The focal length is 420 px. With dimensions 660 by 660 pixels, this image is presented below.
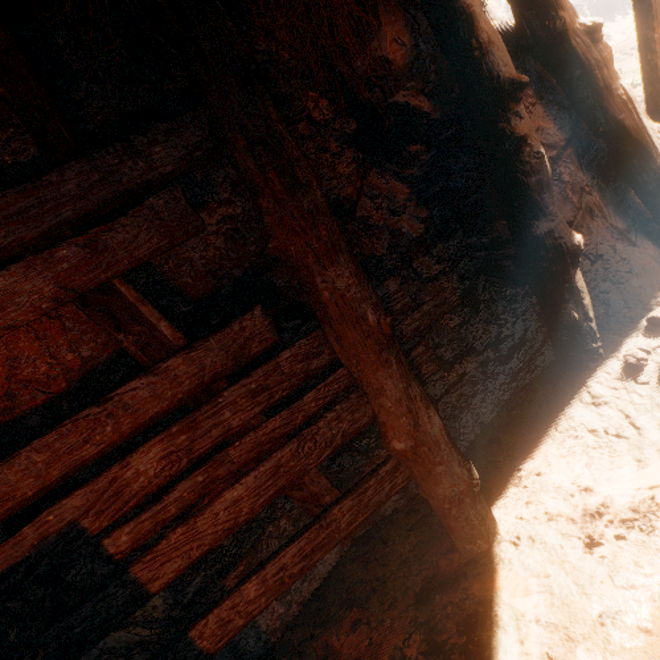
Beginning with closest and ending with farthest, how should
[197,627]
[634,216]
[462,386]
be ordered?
[197,627] < [462,386] < [634,216]

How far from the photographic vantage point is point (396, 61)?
288 centimetres

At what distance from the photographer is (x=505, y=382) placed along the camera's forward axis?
3.85 m

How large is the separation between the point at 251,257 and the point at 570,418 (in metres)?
2.88

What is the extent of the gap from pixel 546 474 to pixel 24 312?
3.48 metres

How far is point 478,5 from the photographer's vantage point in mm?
2856

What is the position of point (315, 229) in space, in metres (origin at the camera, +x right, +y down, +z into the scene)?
(-0.07, -0.51, 2.17)

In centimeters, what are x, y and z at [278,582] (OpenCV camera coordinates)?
(-30, 152, 254)

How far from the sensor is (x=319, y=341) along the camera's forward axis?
254cm

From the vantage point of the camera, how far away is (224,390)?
2.36 m

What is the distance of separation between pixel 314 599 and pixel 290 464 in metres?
1.66

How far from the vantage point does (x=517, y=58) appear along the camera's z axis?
3.44 meters

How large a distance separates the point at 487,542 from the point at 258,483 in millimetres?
1626

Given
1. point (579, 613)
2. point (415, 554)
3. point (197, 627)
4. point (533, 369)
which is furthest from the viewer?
point (533, 369)

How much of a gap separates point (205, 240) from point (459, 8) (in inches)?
89.2

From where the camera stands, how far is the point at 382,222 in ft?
10.2

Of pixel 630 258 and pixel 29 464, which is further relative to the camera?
pixel 630 258

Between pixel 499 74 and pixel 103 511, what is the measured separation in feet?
11.9

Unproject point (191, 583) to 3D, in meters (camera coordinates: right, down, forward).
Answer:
(-0.97, 1.80, 3.03)

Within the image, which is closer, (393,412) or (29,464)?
(29,464)

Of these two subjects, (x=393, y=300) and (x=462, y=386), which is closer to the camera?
(x=393, y=300)

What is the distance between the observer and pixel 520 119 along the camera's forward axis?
9.97ft

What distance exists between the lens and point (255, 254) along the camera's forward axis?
281 cm
